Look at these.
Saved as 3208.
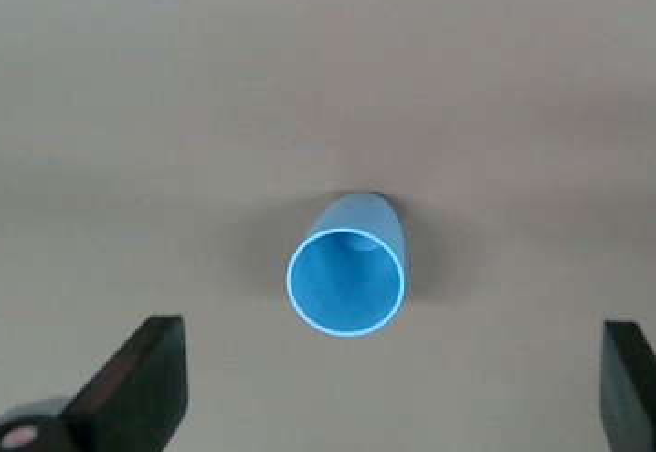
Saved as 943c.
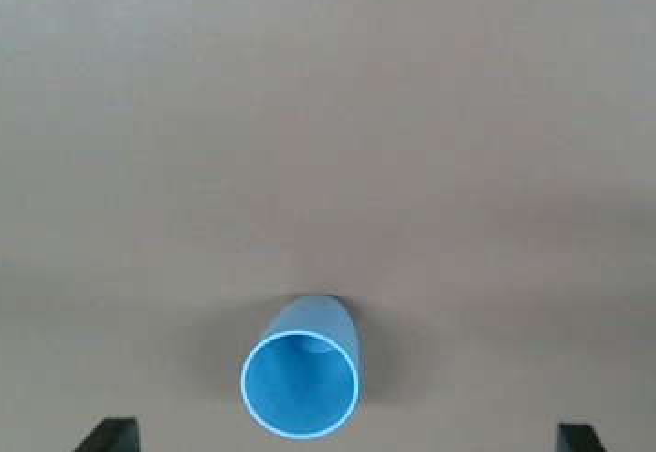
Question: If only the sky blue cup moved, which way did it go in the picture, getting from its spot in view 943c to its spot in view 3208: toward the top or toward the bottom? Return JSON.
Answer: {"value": "toward the top"}

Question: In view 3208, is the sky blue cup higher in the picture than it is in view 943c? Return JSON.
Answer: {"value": "yes"}

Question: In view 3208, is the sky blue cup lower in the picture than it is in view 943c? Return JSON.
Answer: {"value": "no"}

